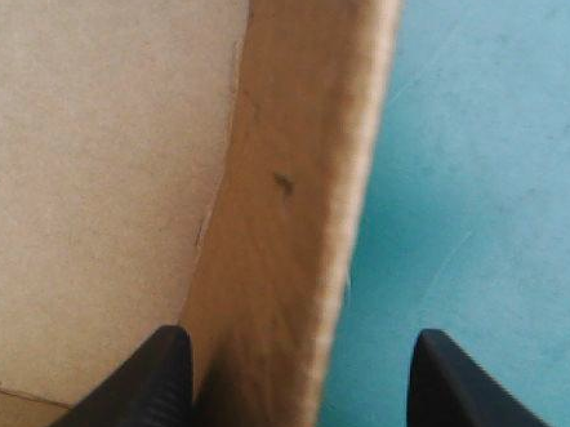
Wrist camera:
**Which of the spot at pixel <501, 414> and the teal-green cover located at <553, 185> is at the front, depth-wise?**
the spot at pixel <501, 414>

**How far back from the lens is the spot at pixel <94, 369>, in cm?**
roughly 18.5 cm

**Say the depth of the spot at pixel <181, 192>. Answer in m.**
roughly 0.174 m

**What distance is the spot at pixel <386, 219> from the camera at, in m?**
roughly 0.172 m

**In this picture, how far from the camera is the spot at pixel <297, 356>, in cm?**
roughly 9.1 cm

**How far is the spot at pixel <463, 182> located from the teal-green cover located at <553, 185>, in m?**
roughly 0.023 m

